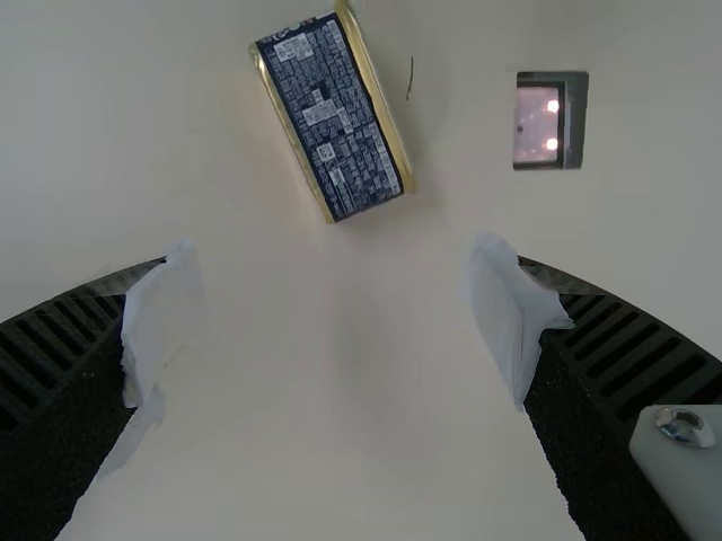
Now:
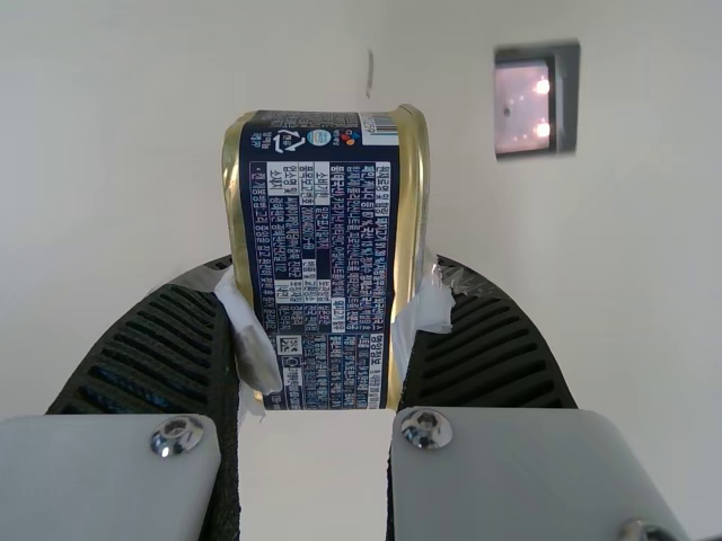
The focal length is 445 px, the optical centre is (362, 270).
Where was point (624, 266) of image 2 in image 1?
[620, 276]
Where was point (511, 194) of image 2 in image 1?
[523, 202]
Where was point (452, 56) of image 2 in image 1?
[478, 75]
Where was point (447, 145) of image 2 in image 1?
[469, 153]
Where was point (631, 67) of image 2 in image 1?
[629, 97]
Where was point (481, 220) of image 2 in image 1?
[495, 223]
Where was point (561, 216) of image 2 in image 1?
[565, 226]
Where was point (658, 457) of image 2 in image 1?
hidden
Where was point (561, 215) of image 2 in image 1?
[566, 225]
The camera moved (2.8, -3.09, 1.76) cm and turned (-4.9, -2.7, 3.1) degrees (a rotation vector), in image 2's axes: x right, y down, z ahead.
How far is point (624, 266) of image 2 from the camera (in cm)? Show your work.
Match in image 1: (620, 276)
Lens distortion: small
Corrected for the turn = (620, 276) rotated by (4.9, 2.7, -3.1) degrees = (649, 222)
Disparity in y = 222 - 266 = -44 px
Pixels from centre = 222 - 270 = -48 px
Depth = (focal length * move down - pixels from centre * move ahead) / disparity = (445 * (-3.09) - (-48) * 1.76) / (-44) = (-1375.05 - (-84.48)) / (-44) = -1290.57 / (-44) = 29.3 cm
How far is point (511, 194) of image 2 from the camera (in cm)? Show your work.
Match in image 1: (523, 202)
Lens distortion: small
Corrected for the turn = (523, 202) rotated by (4.9, 2.7, -3.1) degrees = (545, 151)
Disparity in y = 151 - 194 = -43 px
Pixels from centre = 151 - 270 = -119 px
Depth = (focal length * move down - pixels from centre * move ahead) / disparity = (445 * (-3.09) - (-119) * 1.76) / (-43) = (-1375.05 - (-209.44)) / (-43) = -1165.61 / (-43) = 27.1 cm
